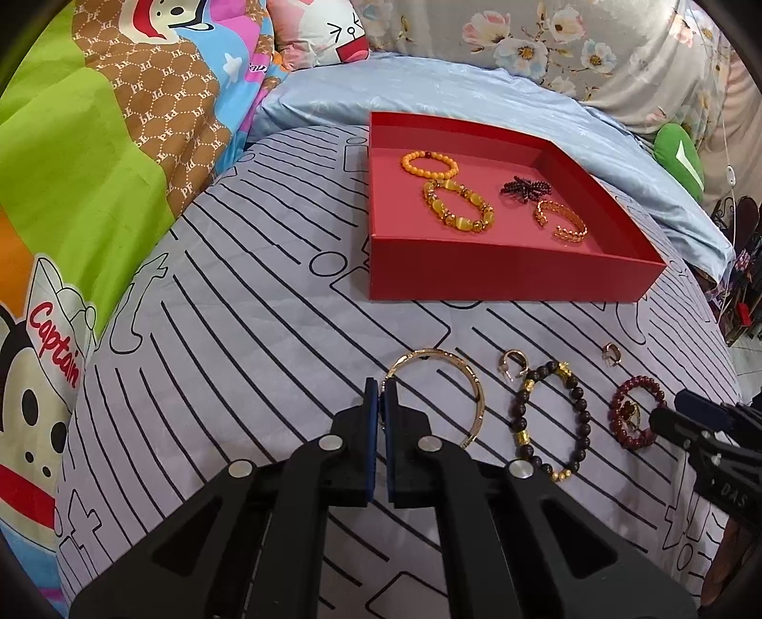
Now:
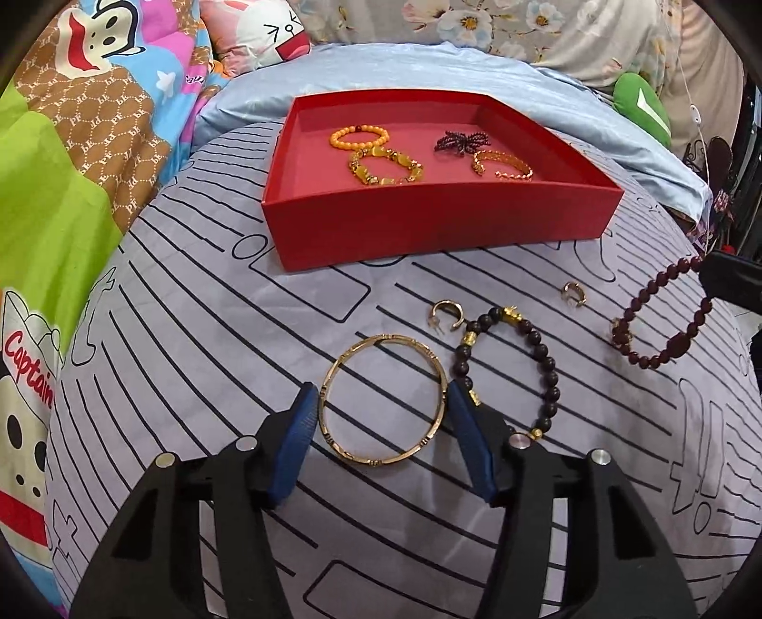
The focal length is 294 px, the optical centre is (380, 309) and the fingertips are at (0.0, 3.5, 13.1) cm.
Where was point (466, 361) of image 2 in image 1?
[524, 404]
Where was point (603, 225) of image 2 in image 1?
[642, 293]
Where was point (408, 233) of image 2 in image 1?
[488, 283]
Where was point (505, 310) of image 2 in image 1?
[559, 365]
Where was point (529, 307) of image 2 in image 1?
[577, 362]
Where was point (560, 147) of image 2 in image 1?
[614, 209]
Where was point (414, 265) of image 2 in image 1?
[488, 312]
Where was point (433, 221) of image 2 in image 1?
[515, 277]
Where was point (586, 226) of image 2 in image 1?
[629, 293]
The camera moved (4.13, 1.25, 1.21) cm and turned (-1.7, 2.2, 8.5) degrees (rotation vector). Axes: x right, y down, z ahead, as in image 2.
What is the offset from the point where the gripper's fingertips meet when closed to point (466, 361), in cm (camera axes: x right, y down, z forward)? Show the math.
Match in image 1: (524, 404)
Lens distortion: too large to triangulate
Estimated depth ~ 13.6 cm
Right of the camera ~ 4.2 cm
Down from the camera ~ 2.5 cm
From the fingertips = (right, down, depth) - fingertips = (4.2, 2.5, 13.6) - (0.0, 3.5, 13.1) = (4.2, -1.0, 0.5) cm
Between the fingers? maybe
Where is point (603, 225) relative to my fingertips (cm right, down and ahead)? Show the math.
Match in image 1: (642, 293)
Lens distortion: too large to triangulate
Estimated depth ~ 17.5 cm
Right of the camera ~ 17.6 cm
Down from the camera ~ -6.6 cm
From the fingertips = (right, down, depth) - fingertips = (17.6, -6.6, 17.5) - (0.0, 3.5, 13.1) = (17.6, -10.1, 4.4) cm
Between the fingers? no
